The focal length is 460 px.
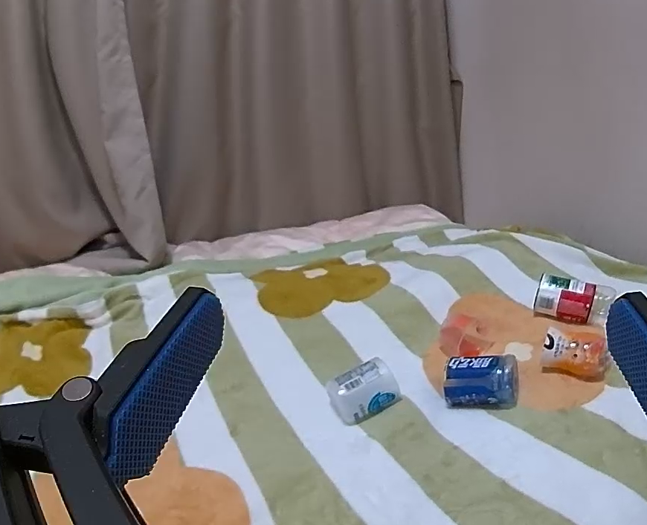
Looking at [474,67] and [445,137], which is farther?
[445,137]

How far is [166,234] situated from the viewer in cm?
114.2

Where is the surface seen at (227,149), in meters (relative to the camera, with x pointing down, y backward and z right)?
(-0.278, -1.133, -0.252)

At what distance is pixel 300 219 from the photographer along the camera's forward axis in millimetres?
1234

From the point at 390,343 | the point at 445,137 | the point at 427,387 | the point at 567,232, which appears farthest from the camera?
the point at 445,137

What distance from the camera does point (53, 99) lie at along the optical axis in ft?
2.930

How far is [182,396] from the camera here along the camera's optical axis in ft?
0.331

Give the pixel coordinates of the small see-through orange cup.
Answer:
[463,333]

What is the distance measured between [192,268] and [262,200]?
353 mm

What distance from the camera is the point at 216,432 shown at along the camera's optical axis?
0.515 m

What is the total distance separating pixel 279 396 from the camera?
1.866ft

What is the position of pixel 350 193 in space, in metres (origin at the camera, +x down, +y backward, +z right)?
(-0.189, -1.245, 0.074)

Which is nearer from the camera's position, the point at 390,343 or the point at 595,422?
the point at 595,422

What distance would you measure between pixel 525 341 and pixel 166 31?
1017 mm

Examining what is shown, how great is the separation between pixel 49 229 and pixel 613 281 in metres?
1.162

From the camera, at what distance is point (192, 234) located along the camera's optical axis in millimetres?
1161

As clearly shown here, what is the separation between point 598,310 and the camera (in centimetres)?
58.5

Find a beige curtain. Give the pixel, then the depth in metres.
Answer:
(113,4), 0.787 metres

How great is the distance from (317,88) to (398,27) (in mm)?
285
